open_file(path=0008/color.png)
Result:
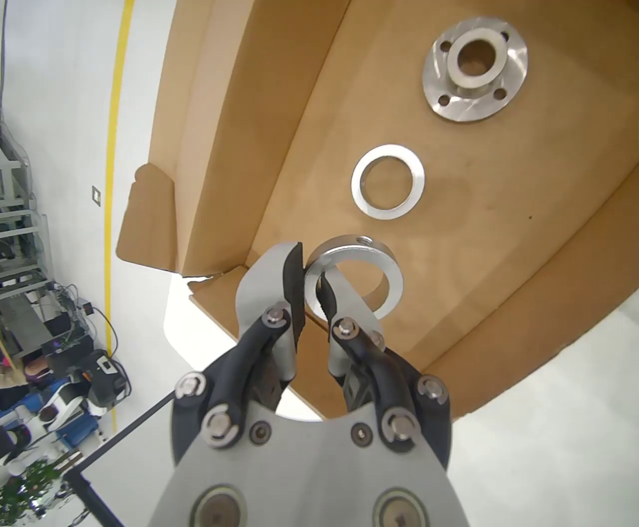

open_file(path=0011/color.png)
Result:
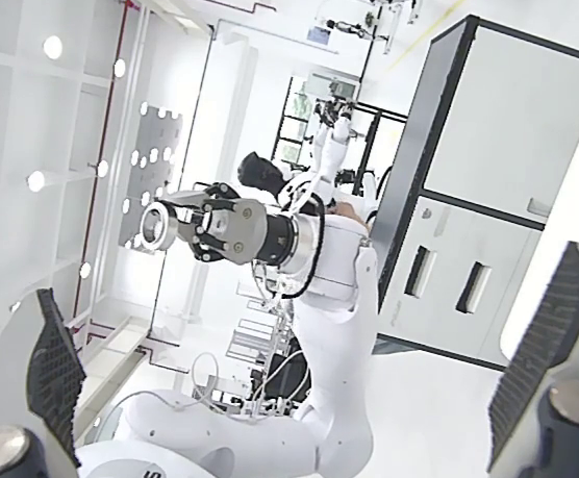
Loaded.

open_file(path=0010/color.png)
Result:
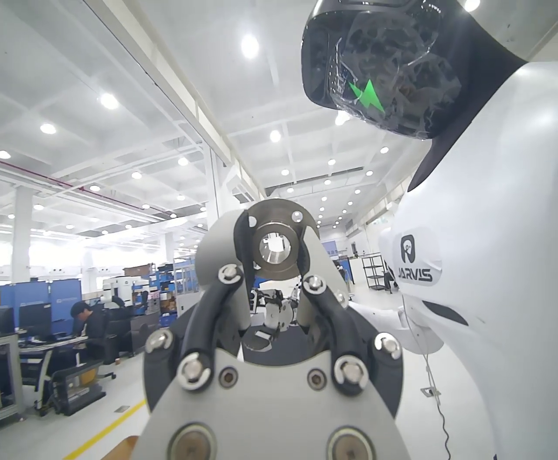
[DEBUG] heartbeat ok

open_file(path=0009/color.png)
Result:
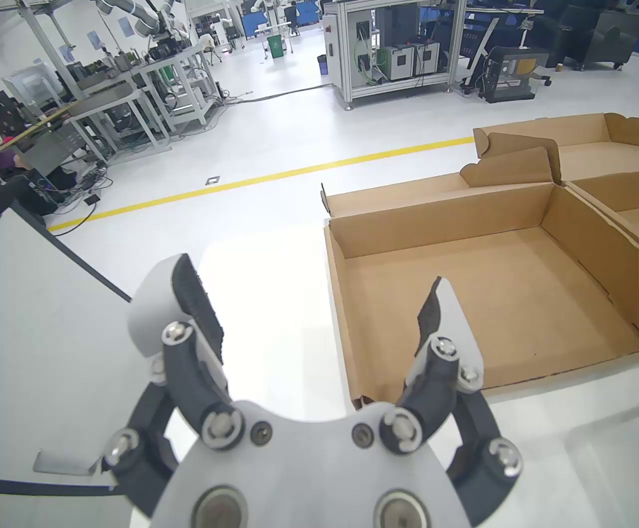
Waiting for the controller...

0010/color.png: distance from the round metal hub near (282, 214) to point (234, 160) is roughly five hundred forty-three centimetres
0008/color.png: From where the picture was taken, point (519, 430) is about eighteen centimetres away.
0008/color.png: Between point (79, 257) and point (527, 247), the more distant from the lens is point (79, 257).
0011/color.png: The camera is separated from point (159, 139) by six hundred sixty centimetres.
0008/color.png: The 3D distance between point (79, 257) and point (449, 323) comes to three hundred ten centimetres.
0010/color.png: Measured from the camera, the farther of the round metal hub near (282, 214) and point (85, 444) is point (85, 444).
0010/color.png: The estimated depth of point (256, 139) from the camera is four hundred eighty-eight centimetres.
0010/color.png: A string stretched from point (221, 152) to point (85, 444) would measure four hundred fifty-eight centimetres.
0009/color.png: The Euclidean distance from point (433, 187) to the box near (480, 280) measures thirty centimetres.
